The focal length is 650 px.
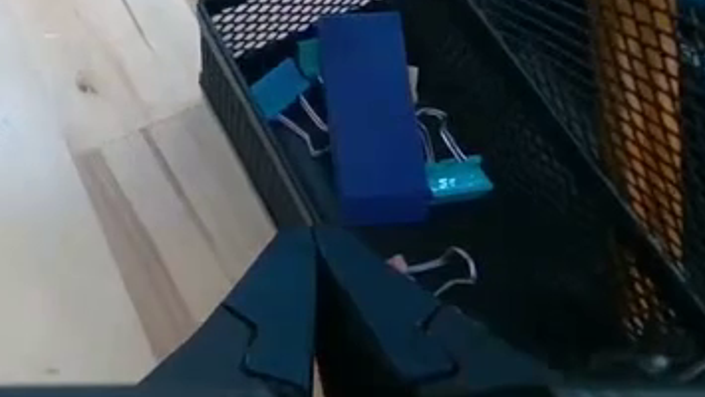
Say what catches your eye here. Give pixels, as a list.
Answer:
- small blue-purple block (372,122)

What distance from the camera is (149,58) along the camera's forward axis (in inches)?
6.30

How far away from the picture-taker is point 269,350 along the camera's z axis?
0.065 meters

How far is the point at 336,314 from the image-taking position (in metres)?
0.089

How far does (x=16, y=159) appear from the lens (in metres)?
0.145

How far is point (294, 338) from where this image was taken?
0.069 m

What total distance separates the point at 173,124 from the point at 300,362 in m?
0.106

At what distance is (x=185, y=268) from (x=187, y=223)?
11 mm

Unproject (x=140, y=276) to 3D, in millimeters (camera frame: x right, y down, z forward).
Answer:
(-48, 18, 142)

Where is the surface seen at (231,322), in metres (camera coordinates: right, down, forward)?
(-0.013, 0.013, 0.071)

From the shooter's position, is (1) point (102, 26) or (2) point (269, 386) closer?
(2) point (269, 386)

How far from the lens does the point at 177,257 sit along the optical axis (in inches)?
5.74

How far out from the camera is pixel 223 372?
6.1cm

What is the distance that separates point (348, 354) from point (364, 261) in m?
0.013

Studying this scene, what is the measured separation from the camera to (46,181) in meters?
0.145

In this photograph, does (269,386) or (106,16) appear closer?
(269,386)
